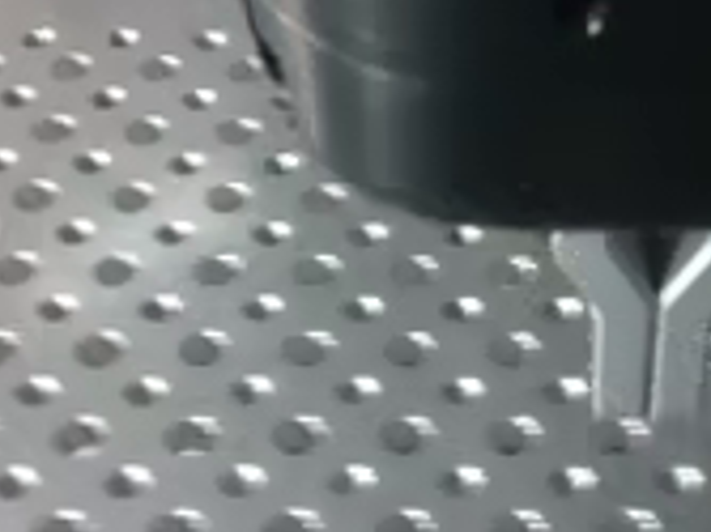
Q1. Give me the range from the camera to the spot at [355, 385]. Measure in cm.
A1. 25 centimeters

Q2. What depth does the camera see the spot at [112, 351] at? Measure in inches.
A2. 10 inches

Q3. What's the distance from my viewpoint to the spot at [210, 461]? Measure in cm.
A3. 24 centimeters

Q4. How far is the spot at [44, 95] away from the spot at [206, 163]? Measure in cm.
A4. 4 centimeters

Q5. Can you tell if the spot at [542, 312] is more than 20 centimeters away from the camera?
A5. yes

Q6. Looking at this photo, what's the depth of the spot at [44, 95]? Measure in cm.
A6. 31 centimeters

